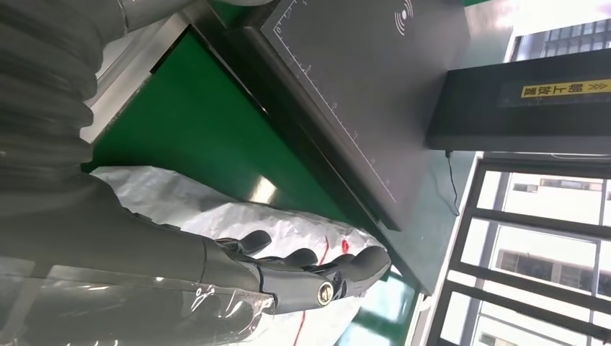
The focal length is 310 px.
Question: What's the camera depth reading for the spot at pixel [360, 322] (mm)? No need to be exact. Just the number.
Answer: 555

